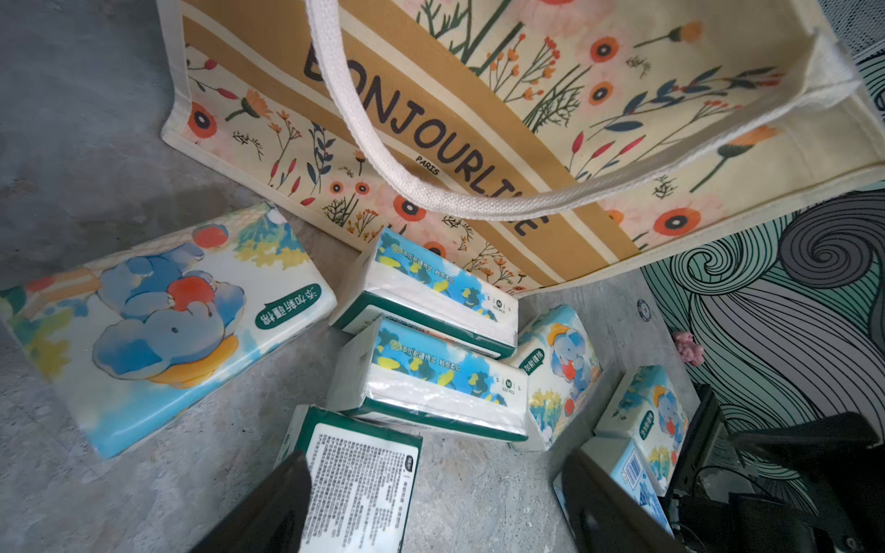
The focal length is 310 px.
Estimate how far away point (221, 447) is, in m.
0.214
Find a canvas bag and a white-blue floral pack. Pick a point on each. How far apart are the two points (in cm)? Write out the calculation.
Canvas bag: at (656, 125), depth ≈ 18.1 cm
White-blue floral pack: at (139, 329), depth ≈ 16.6 cm
Difference in the image plane ≈ 30.8 cm
Depth difference = 18.1 − 16.6 = 1.5 cm
Distance = √(difference in the image plane² + depth difference²) = √(30.8² + 1.5²) = 30.8 cm
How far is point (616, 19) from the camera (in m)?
0.145
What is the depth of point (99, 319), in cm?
15.9
